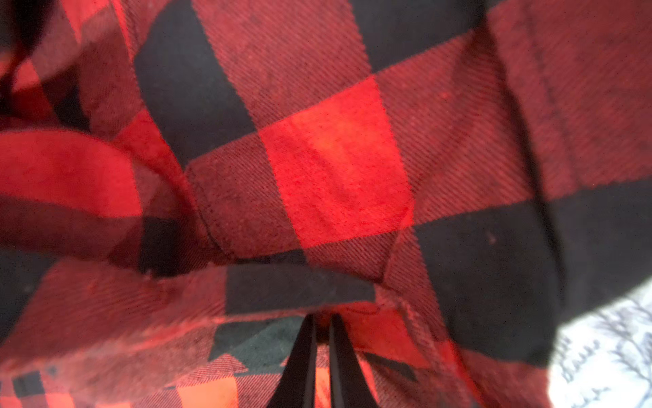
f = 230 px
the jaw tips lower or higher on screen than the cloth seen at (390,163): lower
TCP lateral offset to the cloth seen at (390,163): 2 centimeters to the right
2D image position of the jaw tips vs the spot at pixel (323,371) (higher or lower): higher
